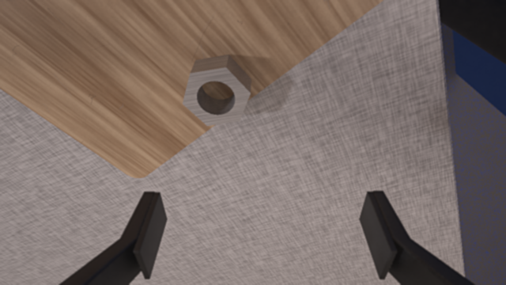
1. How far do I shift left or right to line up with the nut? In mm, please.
Maybe 34 millimetres to the left.
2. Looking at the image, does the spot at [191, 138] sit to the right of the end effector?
no
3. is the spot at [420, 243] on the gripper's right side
yes
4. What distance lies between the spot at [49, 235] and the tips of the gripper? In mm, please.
Close to 297 millimetres.
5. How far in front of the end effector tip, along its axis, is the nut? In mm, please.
Looks like 94 millimetres.
